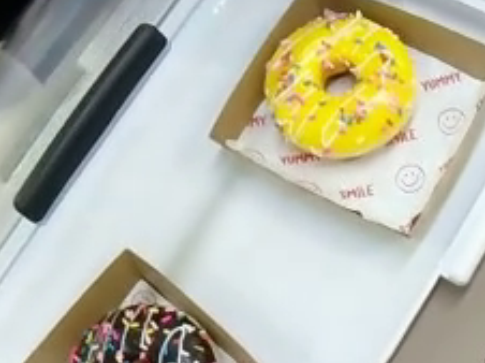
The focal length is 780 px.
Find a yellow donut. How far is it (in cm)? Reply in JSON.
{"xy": [327, 123], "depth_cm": 45.6}
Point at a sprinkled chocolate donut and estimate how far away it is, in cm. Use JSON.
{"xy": [140, 338], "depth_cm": 42.7}
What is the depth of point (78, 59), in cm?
34.2
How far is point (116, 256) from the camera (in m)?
0.495
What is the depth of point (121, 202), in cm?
51.0
